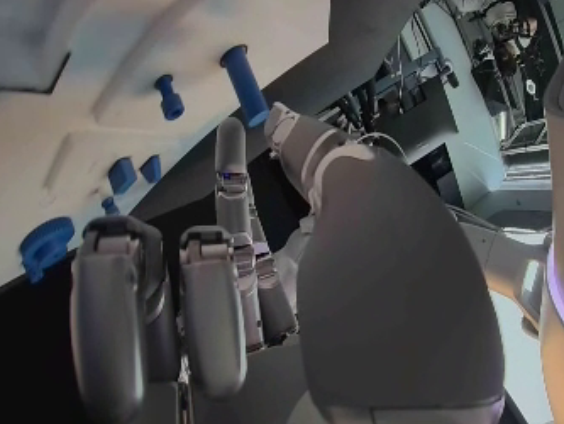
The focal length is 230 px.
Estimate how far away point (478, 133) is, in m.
2.601
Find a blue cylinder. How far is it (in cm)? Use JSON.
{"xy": [234, 61], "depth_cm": 13.4}
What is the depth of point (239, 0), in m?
0.102
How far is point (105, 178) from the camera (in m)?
0.150
